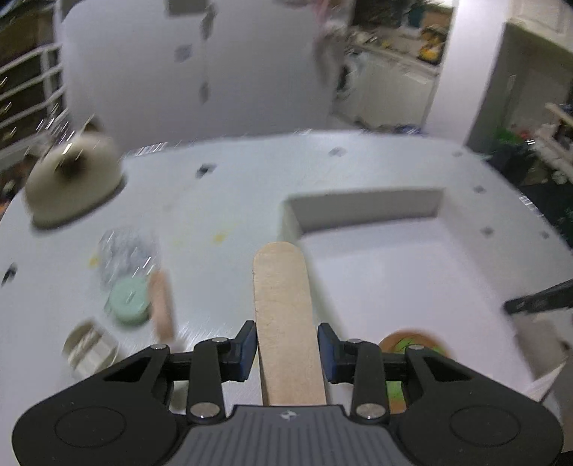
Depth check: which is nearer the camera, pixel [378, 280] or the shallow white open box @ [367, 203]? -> Pixel [378, 280].
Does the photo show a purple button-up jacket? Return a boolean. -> False
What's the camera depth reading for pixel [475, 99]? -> 54.1 inches.
